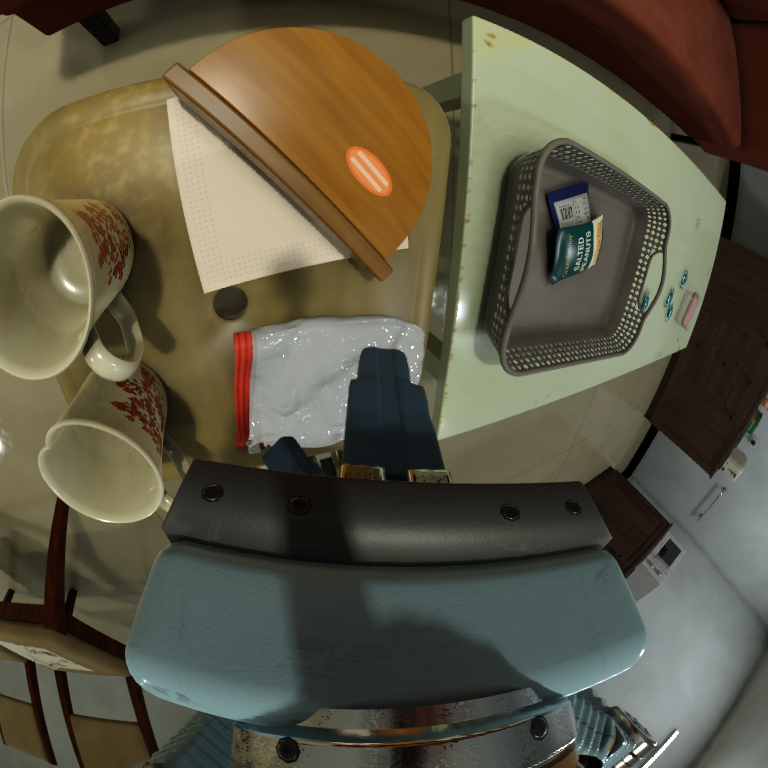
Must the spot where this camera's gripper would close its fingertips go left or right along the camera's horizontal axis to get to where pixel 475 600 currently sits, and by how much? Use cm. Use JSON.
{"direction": "right", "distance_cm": 1.7}

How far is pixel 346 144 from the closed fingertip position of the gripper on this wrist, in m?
0.135

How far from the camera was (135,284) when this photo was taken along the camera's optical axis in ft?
0.599

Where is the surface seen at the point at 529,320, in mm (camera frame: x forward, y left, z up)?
(468, -223, 97)

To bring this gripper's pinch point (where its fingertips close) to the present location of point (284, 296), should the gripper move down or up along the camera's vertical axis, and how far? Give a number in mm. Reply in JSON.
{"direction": "up", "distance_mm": 62}

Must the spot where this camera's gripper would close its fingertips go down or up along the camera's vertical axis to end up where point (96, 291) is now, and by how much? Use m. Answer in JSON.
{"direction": "up", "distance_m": 0.039}

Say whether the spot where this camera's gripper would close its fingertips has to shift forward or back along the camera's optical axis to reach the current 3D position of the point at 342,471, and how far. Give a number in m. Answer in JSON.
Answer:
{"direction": "back", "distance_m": 0.075}

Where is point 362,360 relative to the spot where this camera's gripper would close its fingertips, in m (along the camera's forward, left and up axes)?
(-0.019, 0.007, 0.005)

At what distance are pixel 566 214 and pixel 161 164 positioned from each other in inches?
18.19

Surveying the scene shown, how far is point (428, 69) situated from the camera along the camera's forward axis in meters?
0.478

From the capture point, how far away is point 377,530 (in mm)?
56

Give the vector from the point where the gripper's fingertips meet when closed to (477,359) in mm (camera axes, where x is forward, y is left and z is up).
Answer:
(315, -138, 31)

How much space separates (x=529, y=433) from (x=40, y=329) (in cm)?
154.8

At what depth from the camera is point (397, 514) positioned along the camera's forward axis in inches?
2.37

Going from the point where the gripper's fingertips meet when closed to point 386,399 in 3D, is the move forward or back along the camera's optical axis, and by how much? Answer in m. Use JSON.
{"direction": "back", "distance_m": 0.042}

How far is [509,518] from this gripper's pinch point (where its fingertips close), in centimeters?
10.1

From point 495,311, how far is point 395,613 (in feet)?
1.292

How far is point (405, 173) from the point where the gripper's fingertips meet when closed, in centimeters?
13.0

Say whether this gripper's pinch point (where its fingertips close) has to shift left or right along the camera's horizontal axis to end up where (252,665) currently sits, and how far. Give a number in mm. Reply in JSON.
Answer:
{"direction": "left", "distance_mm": 16}

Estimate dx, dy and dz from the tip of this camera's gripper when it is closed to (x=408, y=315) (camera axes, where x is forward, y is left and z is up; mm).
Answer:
(136, -24, 56)
